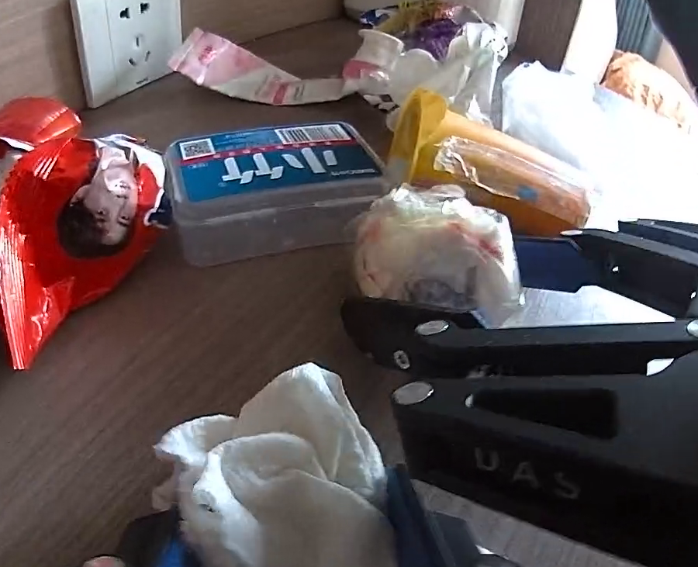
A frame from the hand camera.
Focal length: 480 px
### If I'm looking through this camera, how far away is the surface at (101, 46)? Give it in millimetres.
249 mm.

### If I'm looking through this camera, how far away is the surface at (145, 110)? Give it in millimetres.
268 mm.

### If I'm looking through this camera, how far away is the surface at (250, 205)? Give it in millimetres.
164 mm.

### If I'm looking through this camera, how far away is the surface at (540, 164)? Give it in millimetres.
191 mm.

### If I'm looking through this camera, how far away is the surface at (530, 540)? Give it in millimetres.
118 mm.

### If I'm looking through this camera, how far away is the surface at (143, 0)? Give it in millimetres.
257 mm.

